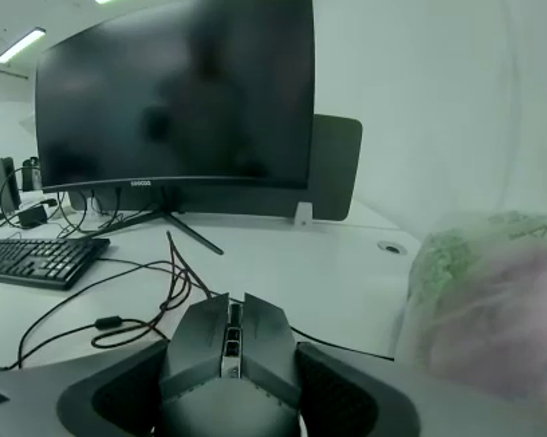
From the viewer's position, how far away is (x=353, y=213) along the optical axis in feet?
2.283

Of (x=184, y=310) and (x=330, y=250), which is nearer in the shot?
(x=184, y=310)

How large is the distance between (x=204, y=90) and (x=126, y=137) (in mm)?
173

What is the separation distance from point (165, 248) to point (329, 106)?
1531mm

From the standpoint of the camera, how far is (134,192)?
18.55 inches

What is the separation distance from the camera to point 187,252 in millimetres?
331

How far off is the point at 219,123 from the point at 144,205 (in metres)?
0.327

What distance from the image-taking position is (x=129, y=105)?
30.5 cm

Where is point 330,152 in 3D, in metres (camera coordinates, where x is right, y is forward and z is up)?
(0.133, 0.473, 0.154)

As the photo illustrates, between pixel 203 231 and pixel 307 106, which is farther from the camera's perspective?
pixel 203 231

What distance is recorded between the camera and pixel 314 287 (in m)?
0.279

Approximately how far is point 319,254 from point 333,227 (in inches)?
6.92

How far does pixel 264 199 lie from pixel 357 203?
54.2 cm

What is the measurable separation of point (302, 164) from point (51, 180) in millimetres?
574

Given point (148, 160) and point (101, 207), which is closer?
point (148, 160)

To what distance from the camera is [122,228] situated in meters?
0.387

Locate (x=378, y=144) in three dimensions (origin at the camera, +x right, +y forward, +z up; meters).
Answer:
(0.441, 0.823, 0.314)

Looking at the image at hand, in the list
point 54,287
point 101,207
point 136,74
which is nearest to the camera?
point 54,287

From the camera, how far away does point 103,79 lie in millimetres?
281

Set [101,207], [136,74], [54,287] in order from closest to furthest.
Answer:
1. [54,287]
2. [136,74]
3. [101,207]

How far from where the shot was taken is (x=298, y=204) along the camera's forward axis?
1.670 feet

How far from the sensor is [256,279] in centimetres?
28.3

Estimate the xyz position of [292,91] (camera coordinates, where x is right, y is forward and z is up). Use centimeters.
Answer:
(3.8, 32.9, 21.4)
